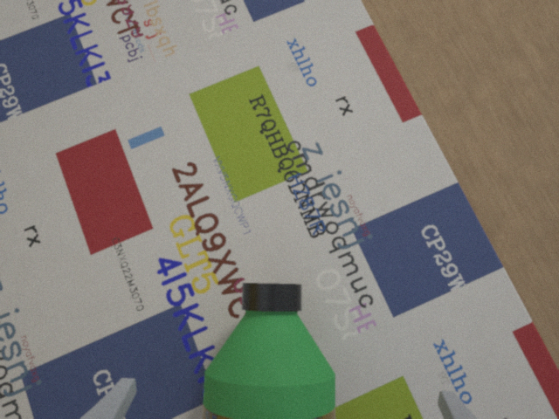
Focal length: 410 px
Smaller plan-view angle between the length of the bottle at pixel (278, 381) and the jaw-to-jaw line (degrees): 89 deg
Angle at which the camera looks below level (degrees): 79 deg
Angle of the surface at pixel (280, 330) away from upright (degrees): 52 deg
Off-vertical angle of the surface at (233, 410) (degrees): 63 deg
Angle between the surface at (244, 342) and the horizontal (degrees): 47 deg
